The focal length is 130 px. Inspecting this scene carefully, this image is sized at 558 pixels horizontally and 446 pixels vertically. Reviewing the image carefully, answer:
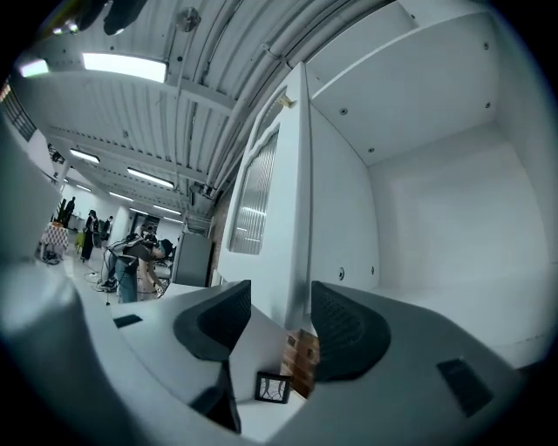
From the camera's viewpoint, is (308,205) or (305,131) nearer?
(308,205)

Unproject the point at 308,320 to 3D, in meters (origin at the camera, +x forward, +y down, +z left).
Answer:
(0.104, 0.096, -0.026)

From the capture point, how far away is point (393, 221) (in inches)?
9.37

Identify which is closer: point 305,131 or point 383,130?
point 305,131

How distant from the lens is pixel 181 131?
1525mm

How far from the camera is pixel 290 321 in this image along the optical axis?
0.09m

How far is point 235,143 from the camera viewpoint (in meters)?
1.37

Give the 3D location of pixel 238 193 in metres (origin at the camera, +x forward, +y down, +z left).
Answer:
(0.355, -0.070, 0.115)

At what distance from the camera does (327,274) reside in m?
0.12

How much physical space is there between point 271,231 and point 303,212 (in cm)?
4.1

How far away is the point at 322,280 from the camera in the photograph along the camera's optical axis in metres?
0.12

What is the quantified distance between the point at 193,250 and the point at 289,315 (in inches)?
92.74

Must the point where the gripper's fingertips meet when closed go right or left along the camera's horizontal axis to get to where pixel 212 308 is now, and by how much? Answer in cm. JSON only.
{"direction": "left", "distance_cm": 2.6}

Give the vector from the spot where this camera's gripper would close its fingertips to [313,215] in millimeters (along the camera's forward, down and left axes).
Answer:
(17, -56, -39)

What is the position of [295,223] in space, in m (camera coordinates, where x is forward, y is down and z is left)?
(0.111, 0.004, -0.013)

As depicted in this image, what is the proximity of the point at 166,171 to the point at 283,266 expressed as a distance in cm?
330.1

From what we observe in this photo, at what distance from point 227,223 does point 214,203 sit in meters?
3.38

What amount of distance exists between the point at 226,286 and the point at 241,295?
0.01 metres

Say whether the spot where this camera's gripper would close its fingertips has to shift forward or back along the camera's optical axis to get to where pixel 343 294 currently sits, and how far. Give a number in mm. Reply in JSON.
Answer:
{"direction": "back", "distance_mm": 41}

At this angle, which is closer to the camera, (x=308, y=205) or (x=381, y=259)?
(x=308, y=205)

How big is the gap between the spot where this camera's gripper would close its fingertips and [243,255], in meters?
0.07

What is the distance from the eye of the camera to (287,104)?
199mm

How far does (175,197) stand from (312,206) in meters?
4.51

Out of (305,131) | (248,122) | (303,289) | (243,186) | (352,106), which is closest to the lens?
(303,289)

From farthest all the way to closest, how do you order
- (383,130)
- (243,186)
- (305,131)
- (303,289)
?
(243,186) → (383,130) → (305,131) → (303,289)

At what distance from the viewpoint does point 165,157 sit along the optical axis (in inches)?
79.81

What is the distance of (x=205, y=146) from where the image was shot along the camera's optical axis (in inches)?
73.64
